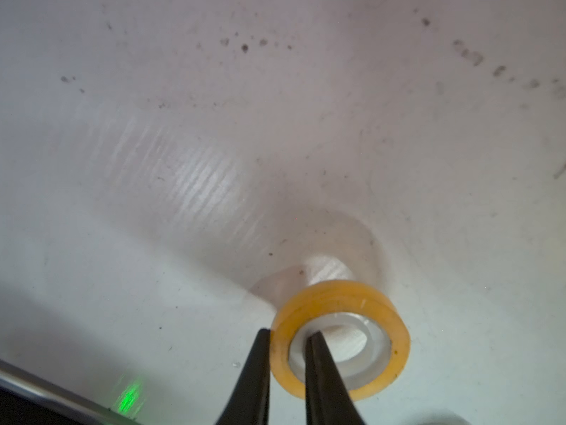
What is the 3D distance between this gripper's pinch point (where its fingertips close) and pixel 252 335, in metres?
0.029

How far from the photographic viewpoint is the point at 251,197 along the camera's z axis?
0.305 feet

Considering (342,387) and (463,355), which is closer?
(342,387)

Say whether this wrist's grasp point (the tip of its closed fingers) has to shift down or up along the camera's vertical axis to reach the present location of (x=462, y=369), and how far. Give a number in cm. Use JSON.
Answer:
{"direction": "down", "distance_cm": 3.0}

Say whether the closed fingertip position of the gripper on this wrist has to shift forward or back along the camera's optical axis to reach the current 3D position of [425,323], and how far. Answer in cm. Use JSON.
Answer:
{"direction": "forward", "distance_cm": 2.0}

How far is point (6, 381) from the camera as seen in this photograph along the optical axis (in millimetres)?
125

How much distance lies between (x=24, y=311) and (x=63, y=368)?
0.119 ft

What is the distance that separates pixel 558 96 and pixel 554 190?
0.034 metres

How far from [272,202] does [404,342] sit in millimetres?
74

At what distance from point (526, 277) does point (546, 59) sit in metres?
0.084

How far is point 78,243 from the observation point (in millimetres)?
100

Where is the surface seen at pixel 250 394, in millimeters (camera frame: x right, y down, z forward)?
(-9, 45, 64)

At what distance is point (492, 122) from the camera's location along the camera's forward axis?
8.3 cm

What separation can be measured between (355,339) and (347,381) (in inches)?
0.65

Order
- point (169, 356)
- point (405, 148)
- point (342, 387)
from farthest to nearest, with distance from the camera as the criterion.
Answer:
1. point (169, 356)
2. point (405, 148)
3. point (342, 387)

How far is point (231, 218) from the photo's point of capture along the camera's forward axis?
0.096 m

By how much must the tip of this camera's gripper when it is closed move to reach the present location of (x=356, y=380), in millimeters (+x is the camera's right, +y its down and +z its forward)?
(30, 18, 6)

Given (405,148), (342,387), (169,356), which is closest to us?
(342,387)

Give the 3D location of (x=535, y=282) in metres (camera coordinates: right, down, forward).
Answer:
(0.116, 0.030, 0.108)

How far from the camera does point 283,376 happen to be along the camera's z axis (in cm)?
9.8

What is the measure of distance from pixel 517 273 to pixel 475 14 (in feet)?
0.330

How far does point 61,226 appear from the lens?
9.7 cm

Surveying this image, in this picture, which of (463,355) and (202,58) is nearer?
(202,58)

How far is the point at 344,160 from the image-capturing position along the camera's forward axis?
0.088m

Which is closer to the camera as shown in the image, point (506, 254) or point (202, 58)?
point (202, 58)

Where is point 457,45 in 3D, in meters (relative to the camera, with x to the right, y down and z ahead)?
(0.056, -0.050, 0.075)

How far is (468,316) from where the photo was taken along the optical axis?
0.376 feet
